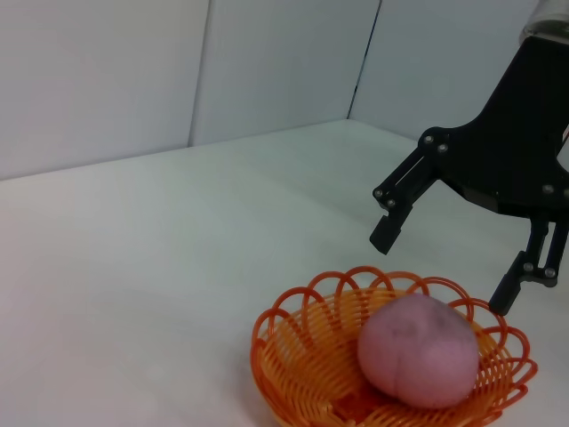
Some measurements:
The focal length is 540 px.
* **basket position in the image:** <302, 356>
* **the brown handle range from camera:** No brown handle visible
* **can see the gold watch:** No
